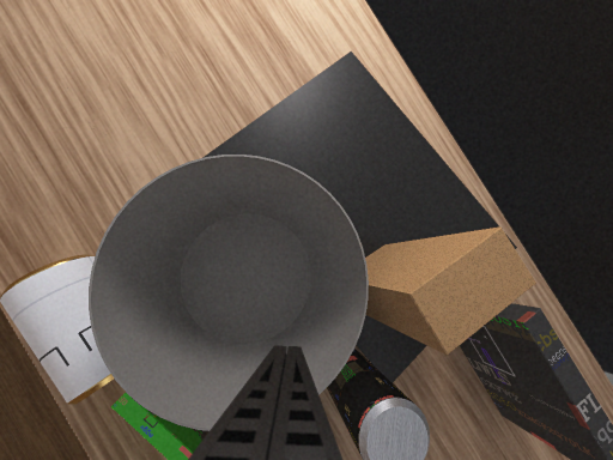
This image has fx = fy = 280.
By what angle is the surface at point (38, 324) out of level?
about 10°
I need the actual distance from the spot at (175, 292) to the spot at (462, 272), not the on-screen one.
about 263 millimetres
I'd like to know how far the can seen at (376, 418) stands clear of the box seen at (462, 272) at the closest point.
about 43 millimetres
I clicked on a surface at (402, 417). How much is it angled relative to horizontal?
about 0°
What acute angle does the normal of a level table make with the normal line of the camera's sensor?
about 11°
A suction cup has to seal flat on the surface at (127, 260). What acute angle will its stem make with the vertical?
about 81°
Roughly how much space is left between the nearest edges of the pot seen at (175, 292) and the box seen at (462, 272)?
about 5 millimetres
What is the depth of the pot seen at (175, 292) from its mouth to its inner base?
about 116 millimetres
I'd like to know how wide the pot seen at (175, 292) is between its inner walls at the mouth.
about 190 millimetres
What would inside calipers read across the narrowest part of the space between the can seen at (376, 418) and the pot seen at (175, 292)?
about 30 millimetres
